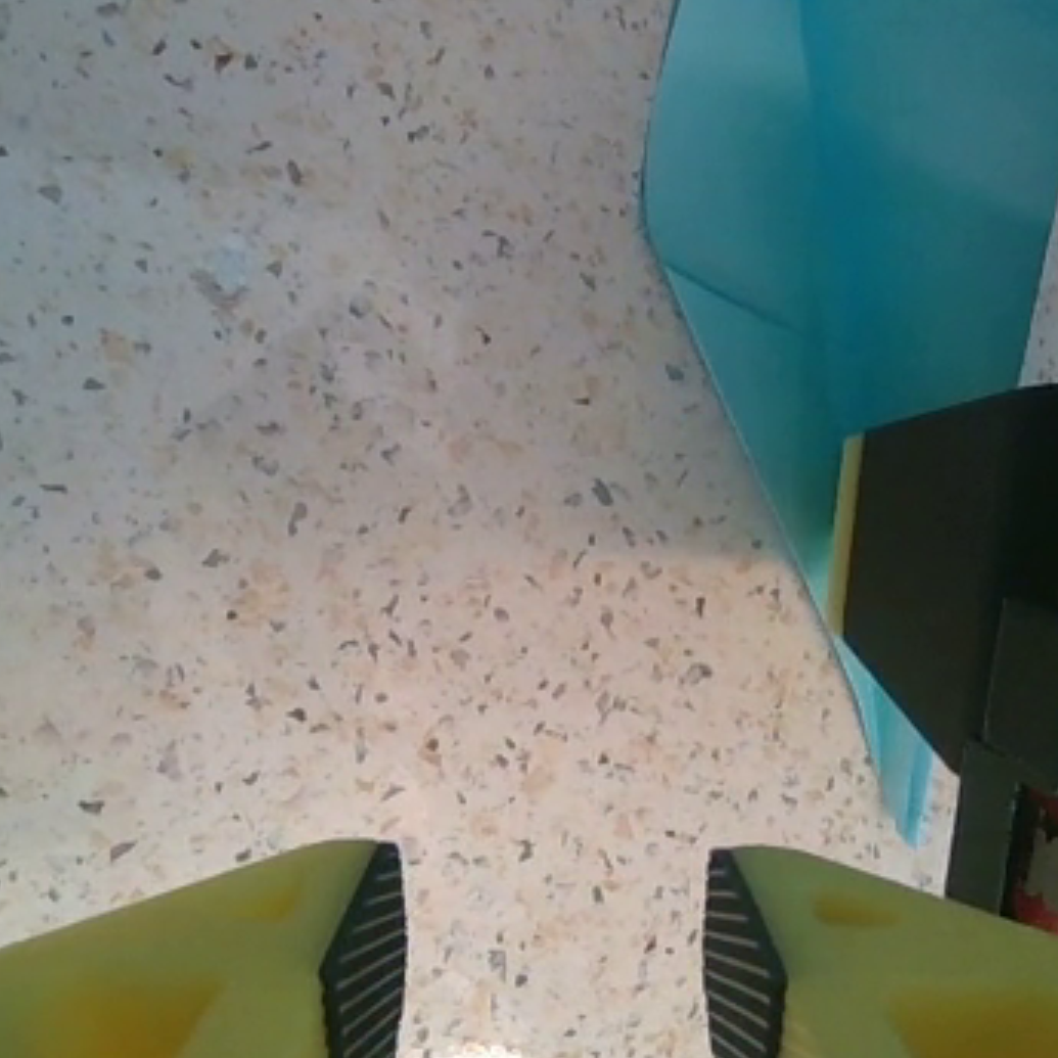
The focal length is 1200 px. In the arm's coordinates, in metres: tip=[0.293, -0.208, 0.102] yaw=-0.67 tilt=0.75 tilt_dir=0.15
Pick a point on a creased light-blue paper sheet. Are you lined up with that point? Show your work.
Creased light-blue paper sheet: pixel (863, 118)
Going straight down, the gripper lands at: (214, 722)
Offset right in the image ≈ 0.115 m
Offset up in the image ≈ 0.105 m
Image right, in the arm's axes = (cos(yaw), sin(yaw)) = (cos(-0.67), sin(-0.67)) = (0.784, -0.621)
Image up, in the arm's axes = (-sin(yaw), cos(yaw)) = (0.621, 0.784)
Move = offset right × image right + offset up × image up = 0.115 × (0.784, -0.621) + 0.105 × (0.621, 0.784) = (0.155, 0.011) m
Goal = tip + move = (0.293, -0.208) + (0.155, 0.011) = (0.448, -0.197) m
Length of the move = √(0.155² + 0.011²) = 0.155 m
Lined up (within 0.02 m)? 0.155 ≥ 0.02, so no
